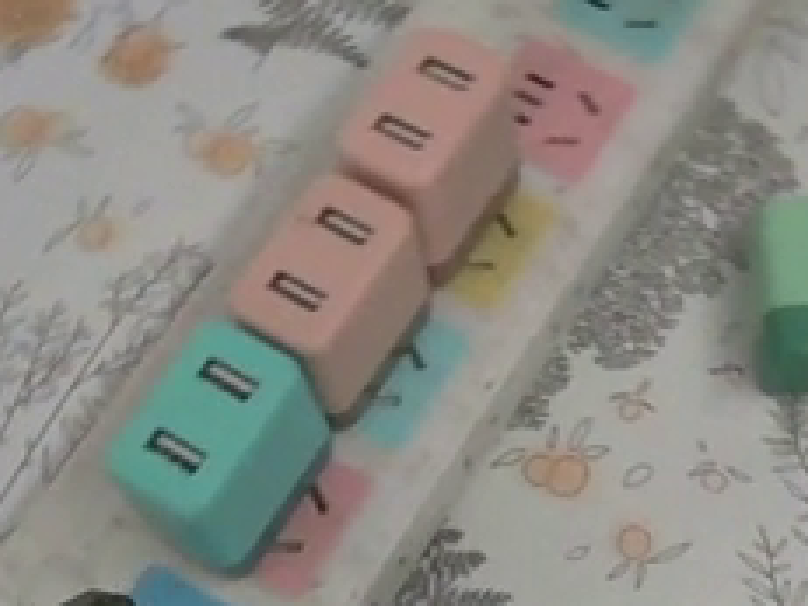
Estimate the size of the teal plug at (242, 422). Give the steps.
True span: about 4.3 cm
Edge pixels: (162, 529), (293, 355)
Span in pixels = sqrt((293 - 162)^2 + (529 - 355)^2) = 218 px
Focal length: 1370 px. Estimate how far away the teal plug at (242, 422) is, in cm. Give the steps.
Depth = focal length * true span / span in pixels = 1370 * 4.3 / 218 = 27.0 cm
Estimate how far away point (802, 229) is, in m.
0.35
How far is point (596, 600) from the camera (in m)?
0.34
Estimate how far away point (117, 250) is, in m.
0.37
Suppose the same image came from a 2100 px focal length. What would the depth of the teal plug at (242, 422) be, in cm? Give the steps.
Depth = focal length * true span / span in pixels = 2100 * 4.3 / 218 = 41.4 cm
